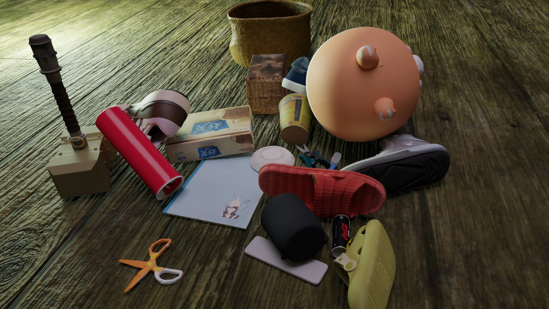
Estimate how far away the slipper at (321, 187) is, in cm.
74.4
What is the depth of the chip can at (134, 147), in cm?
84.1
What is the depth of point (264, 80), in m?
1.109
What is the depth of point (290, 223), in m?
0.645
